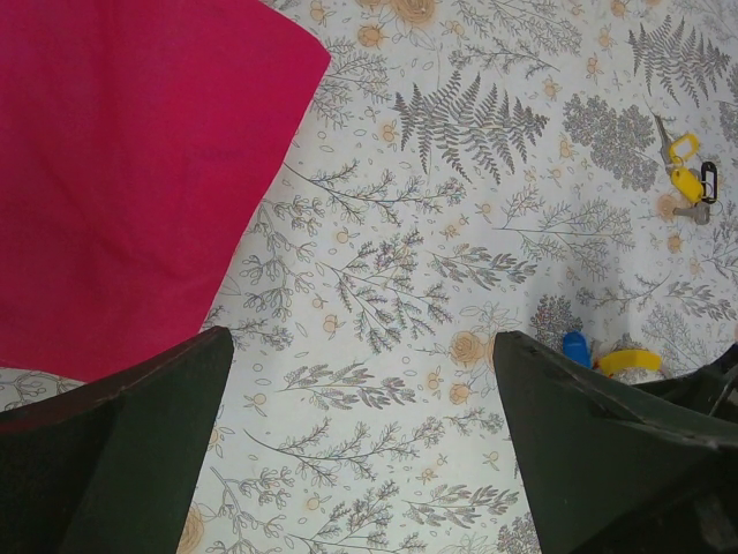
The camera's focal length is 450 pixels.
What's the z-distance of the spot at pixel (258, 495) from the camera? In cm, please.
Approximately 31.9cm.

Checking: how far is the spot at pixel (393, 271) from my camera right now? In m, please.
It's 0.362m away.

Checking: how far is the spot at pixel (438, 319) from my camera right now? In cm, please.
Estimated at 37.3cm.

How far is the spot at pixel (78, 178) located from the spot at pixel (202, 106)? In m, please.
Roughly 0.090m.

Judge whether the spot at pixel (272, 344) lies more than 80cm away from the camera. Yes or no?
no

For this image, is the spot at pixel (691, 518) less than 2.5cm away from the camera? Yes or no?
no

